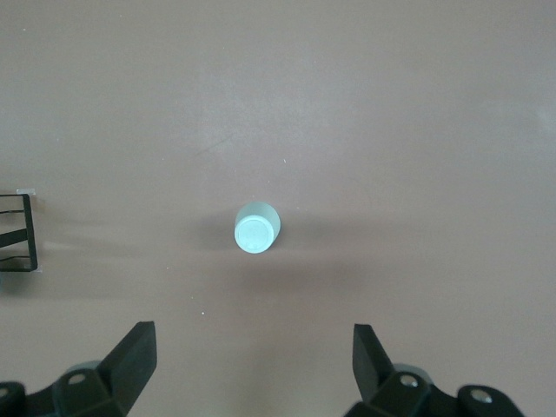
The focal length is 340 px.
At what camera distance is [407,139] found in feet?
1.779

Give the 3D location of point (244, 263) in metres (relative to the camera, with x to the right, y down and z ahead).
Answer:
(-0.061, 0.092, 0.573)

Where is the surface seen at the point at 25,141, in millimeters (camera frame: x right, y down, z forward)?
(-414, -112, 542)

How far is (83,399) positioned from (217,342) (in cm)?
53.1

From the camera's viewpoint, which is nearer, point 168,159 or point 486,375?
point 168,159

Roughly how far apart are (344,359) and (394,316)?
118mm

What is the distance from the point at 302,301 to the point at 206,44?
0.447 meters

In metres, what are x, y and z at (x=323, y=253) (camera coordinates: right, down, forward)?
(0.073, 0.073, 0.570)

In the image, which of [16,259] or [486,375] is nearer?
[16,259]

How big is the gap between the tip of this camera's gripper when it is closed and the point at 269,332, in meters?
0.455

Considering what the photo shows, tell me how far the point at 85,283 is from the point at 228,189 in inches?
11.77

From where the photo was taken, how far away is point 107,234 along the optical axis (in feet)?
1.852

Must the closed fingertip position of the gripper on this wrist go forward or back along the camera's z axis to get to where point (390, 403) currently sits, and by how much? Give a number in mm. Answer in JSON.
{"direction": "back", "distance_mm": 68}

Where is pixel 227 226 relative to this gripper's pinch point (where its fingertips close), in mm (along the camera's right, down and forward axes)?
(-78, -32, 399)

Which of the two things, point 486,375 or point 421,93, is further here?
point 486,375

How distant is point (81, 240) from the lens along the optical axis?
566mm

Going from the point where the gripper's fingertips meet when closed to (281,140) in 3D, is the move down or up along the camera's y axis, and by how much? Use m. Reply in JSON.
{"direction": "up", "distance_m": 0.172}

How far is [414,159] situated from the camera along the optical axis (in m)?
0.547

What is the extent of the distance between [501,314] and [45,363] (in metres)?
0.817

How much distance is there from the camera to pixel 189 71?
0.526m

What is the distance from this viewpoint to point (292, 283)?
0.578 m

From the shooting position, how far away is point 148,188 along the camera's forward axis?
553 millimetres

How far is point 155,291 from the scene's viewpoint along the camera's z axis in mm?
580

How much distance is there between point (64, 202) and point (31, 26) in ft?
0.905

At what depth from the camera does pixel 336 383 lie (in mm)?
606
